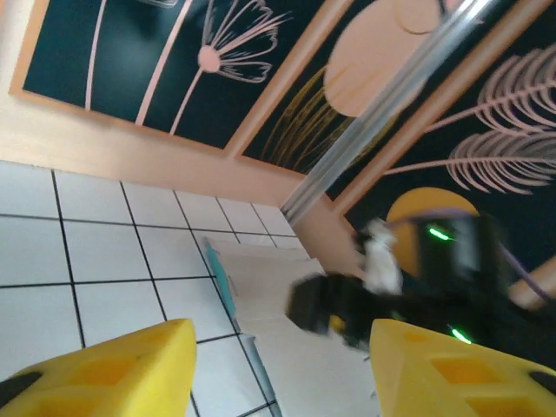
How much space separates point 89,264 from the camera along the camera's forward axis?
0.423m

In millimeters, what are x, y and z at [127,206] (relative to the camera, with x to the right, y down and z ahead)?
(-235, -7, 538)

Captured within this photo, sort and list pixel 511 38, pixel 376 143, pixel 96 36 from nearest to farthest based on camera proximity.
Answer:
pixel 96 36 → pixel 511 38 → pixel 376 143

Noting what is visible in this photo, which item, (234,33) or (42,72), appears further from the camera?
(234,33)

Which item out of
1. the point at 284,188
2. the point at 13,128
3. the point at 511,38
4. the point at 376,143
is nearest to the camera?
the point at 13,128

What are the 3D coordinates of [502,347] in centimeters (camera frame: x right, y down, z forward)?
(16.3, 9.9, 24.5)

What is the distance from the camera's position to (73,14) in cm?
37.5

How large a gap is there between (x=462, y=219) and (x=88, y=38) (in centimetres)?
44.5

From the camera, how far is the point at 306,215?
0.857m

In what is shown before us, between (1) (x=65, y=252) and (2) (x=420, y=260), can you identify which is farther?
(1) (x=65, y=252)

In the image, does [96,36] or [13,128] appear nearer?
[96,36]

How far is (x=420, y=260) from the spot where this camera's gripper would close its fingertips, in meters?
0.245

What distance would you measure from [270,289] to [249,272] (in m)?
0.048

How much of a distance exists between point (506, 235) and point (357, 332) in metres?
0.403

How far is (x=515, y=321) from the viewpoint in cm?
25.0

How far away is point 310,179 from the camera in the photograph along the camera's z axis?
82.0 cm

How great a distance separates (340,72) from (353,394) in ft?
1.812

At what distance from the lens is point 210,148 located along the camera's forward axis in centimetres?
61.3

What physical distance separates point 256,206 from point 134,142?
33.6cm

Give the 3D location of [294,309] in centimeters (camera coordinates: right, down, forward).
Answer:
(2.0, 10.5, 36.4)

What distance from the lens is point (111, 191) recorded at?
21.21 inches

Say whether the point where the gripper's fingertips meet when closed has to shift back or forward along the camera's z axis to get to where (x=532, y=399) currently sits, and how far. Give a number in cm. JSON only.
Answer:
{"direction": "back", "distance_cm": 3.8}

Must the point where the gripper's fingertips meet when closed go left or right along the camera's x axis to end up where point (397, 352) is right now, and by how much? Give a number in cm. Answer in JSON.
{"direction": "right", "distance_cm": 2.5}

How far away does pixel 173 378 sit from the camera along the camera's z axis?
0.075 m

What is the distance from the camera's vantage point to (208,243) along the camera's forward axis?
0.595m

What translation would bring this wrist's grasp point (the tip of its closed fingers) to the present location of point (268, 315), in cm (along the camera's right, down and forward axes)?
(-1.4, 13.7, 46.4)

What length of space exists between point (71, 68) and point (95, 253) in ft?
0.755
